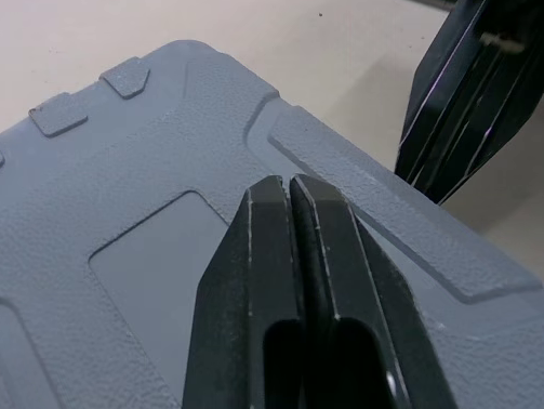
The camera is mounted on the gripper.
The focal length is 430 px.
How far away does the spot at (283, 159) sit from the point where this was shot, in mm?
115 millimetres
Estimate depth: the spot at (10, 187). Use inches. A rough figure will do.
4 inches
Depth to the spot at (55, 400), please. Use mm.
83 millimetres
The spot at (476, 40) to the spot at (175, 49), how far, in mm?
92 millimetres
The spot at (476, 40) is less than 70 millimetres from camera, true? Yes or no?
no
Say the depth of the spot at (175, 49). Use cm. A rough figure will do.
14 centimetres
